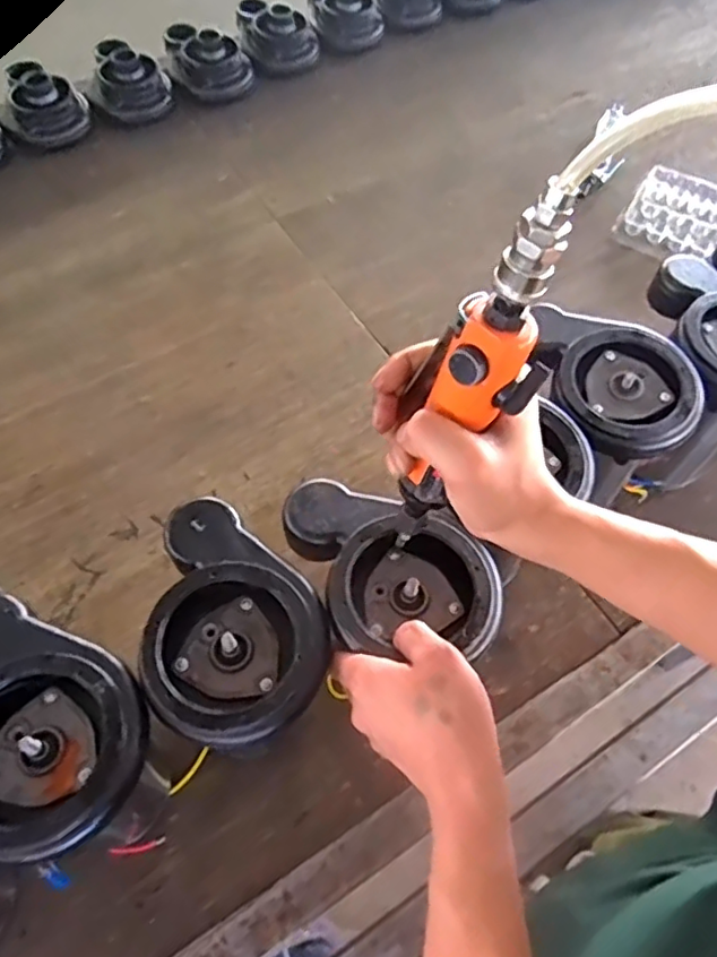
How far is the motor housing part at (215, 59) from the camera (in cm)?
103.5
